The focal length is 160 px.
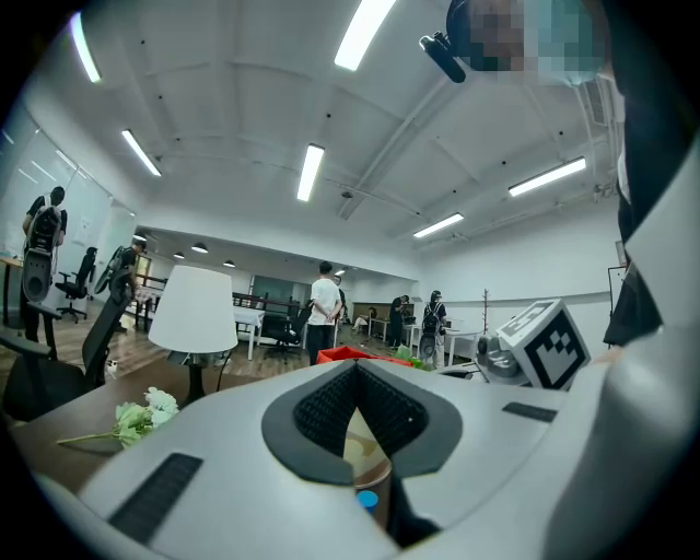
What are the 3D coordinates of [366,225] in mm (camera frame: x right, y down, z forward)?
(421, -1460, 4478)

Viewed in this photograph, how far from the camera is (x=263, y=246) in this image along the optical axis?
351.2cm

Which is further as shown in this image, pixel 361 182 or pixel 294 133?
pixel 361 182

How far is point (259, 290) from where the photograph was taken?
4686 millimetres

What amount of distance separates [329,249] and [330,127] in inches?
103.98

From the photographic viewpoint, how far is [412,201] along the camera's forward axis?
341.2 cm

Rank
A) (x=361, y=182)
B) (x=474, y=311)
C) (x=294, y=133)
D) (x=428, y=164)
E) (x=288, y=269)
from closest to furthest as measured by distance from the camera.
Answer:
(x=294, y=133), (x=428, y=164), (x=361, y=182), (x=474, y=311), (x=288, y=269)

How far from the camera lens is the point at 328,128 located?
79.04 inches

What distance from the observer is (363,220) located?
431.1cm

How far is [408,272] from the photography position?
4887 mm

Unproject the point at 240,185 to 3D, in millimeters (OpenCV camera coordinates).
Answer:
(-2715, -2254, 3249)

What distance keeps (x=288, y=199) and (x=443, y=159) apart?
3446 millimetres

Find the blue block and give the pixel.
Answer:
[368, 499]

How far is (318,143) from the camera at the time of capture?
7.524 feet

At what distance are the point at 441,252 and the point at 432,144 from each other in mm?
3208

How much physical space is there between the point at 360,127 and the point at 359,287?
15.752 ft

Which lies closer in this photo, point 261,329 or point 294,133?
point 294,133

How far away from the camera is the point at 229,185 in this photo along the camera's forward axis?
3148mm
